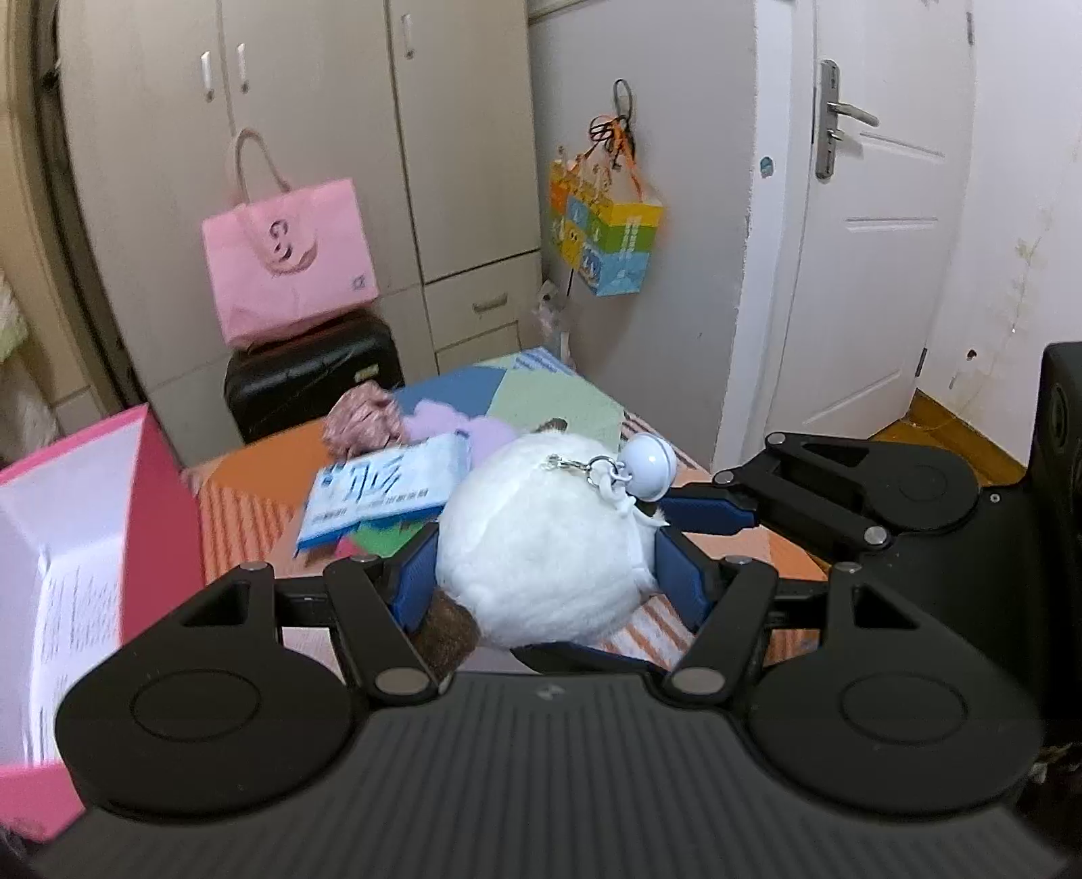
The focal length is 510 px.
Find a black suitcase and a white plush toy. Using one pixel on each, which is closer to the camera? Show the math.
Black suitcase: pixel (279, 386), depth ≈ 82.7 cm
White plush toy: pixel (546, 550), depth ≈ 13.1 cm
Comparison: 13.1 < 82.7
Closer: white plush toy
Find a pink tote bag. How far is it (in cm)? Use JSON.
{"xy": [287, 260], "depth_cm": 82.2}
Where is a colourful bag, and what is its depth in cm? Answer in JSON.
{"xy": [606, 211], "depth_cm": 84.4}
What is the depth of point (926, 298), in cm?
110.0
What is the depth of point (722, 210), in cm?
74.9
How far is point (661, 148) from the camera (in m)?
0.811
